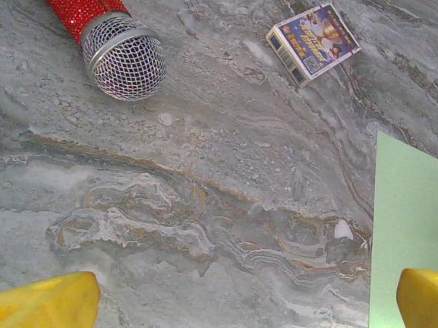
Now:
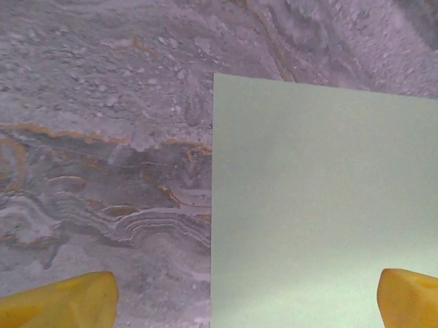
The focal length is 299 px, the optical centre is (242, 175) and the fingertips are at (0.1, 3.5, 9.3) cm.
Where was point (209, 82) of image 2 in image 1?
[307, 176]
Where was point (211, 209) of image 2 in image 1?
[301, 258]
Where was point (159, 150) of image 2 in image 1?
[276, 212]
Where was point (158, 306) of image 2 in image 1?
[262, 322]
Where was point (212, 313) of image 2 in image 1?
out of view
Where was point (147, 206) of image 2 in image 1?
[265, 247]
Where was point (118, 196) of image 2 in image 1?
[250, 236]
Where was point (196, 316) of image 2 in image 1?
out of view
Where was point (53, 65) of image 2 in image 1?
[228, 149]
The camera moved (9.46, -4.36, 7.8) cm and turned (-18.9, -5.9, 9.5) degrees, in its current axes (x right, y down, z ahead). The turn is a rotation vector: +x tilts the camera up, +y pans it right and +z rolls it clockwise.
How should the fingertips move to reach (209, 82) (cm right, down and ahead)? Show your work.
Same point in image 1: (307, 176)
Lens distortion: small
Corrected for the turn = (307, 176) rotated by (18.9, 5.9, -9.5) degrees = (336, 58)
Parallax in x = 336 - 209 = 127 px
Pixels from centre = 336 - 242 = 94 px
Depth = (focal length * move right - pixels from centre * move ahead) / parallax = (299 * 9.46 - 94 * 7.8) / 127 = (2828.54 - 733.2) / 127 = 2095.34 / 127 = 16.5 cm
Right of the camera = (x - centre x) * depth / focal length = (209 - 242) * 16.5 / 299 = -1.8 cm
Down from the camera = (y - centre y) * depth / focal length = (82 - 175) * 16.5 / 299 = -5.1 cm
Offset = (right, down, depth) - fingertips = (-1.8, -5.1, 16.5) - (0.1, 3.5, 9.3) = (-1.9, -8.6, 7.2) cm
Is that point where the fingertips would close? no
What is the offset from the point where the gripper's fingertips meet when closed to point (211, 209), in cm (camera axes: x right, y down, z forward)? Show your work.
Same point in image 1: (301, 258)
Lens distortion: small
Corrected for the turn = (301, 258) rotated by (18.9, 5.9, -9.5) degrees = (336, 145)
Parallax in x = 336 - 211 = 125 px
Pixels from centre = 336 - 242 = 94 px
Depth = (focal length * move right - pixels from centre * move ahead) / parallax = (299 * 9.46 - 94 * 7.8) / 125 = (2828.54 - 733.2) / 125 = 2095.34 / 125 = 16.8 cm
Right of the camera = (x - centre x) * depth / focal length = (211 - 242) * 16.8 / 299 = -1.7 cm
Down from the camera = (y - centre y) * depth / focal length = (209 - 175) * 16.8 / 299 = 1.9 cm
Offset = (right, down, depth) - fingertips = (-1.7, 1.9, 16.8) - (0.1, 3.5, 9.3) = (-1.8, -1.6, 7.5) cm
Is that point where the fingertips would close? no
